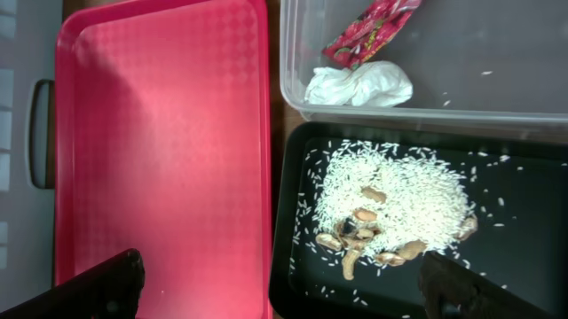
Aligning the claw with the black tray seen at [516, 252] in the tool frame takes 204mm to the right and 106mm down.
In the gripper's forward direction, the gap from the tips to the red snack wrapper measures 212mm.
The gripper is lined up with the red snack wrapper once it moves 86mm to the right and 75mm up.
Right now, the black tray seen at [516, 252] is 260mm from the gripper tips.
